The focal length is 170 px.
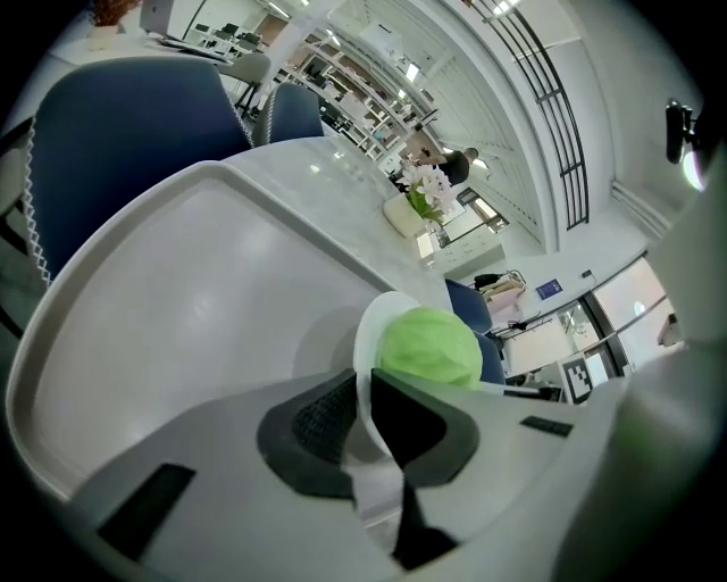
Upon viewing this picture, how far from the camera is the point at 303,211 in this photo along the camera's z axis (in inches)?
9.24

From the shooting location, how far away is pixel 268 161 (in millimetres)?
225

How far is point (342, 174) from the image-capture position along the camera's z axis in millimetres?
412

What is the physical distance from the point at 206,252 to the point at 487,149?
4716 mm

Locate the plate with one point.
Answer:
(366, 342)

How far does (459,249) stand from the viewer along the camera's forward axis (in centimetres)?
383.3

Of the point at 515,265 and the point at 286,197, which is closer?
the point at 286,197

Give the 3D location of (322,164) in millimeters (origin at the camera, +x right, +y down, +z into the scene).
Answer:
(-95, -296, 357)

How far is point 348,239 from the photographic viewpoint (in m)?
0.286

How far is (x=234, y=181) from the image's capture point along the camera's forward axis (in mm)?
134

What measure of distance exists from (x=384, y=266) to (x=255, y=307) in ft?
0.829

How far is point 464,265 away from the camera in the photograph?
356.6 cm

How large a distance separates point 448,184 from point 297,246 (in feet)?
1.401

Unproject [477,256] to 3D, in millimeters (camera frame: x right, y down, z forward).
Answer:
(2556, -666, 3331)

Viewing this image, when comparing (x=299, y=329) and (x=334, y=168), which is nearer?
(x=299, y=329)

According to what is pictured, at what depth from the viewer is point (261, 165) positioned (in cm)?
21.0

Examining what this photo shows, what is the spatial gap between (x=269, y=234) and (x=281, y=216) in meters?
0.026

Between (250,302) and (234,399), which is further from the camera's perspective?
(250,302)
